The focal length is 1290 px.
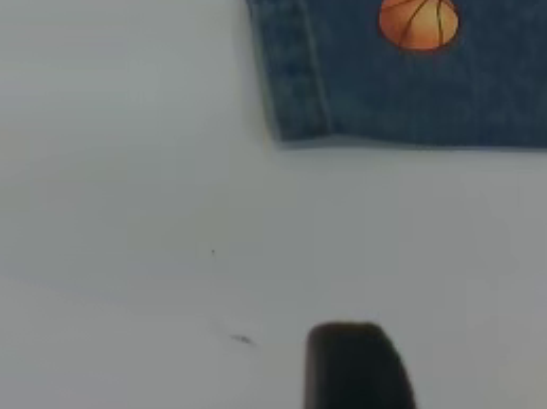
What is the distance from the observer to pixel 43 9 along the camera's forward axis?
457 mm

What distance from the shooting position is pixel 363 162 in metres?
0.435

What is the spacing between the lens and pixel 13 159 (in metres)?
0.429

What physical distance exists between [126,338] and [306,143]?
3.54 inches

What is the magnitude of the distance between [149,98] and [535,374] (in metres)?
0.154

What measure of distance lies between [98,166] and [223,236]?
49mm

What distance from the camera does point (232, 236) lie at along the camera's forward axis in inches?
16.62

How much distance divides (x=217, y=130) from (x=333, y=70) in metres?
0.044

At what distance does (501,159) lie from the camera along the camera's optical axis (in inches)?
17.12

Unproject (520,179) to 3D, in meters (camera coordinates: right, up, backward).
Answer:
(0.079, 0.009, -0.432)

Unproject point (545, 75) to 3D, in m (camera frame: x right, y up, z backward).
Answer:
(0.090, 0.043, -0.442)

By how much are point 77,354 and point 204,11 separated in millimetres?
137

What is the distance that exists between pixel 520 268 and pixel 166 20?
0.149m

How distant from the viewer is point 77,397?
390 mm

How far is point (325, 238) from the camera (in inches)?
16.66

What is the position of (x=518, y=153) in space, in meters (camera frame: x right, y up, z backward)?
(0.079, 0.017, -0.436)

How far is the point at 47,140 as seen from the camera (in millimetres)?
434

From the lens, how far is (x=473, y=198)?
428 mm
